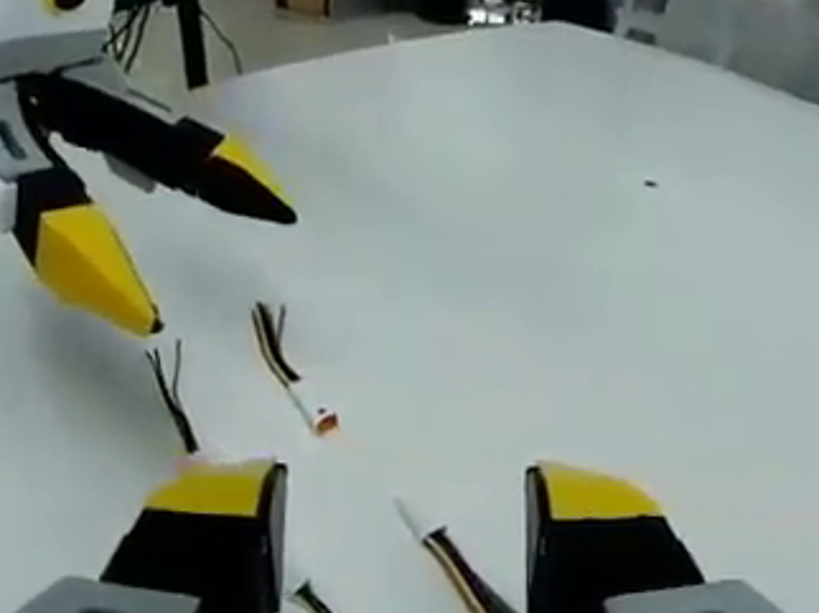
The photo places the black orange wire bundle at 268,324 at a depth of 10.9 inches.
